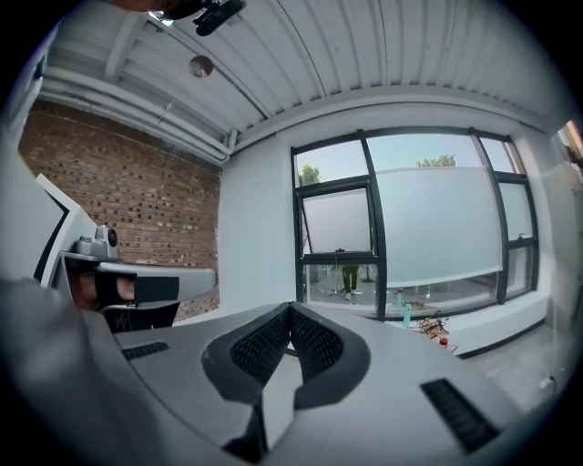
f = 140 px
In this picture, how far from the camera is the spot at [396, 167] (cm)? 123
Is the spot at [381, 286] located more distant from the camera compared to the spot at [318, 134]? (Y/N) N
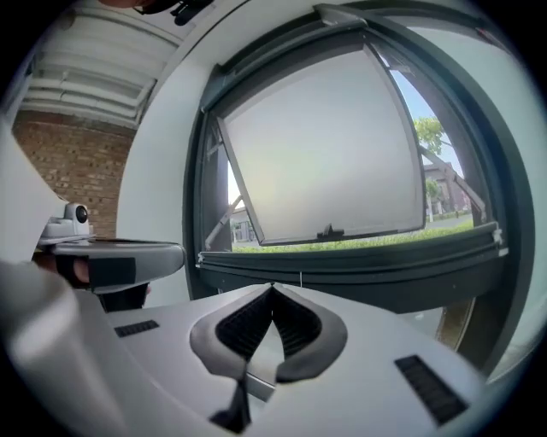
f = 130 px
In this picture, how far from the camera is the spot at [258, 137] (cm)? 55
Is the spot at [256, 218] located more distant from the camera compared to the spot at [342, 206]? (Y/N) Y
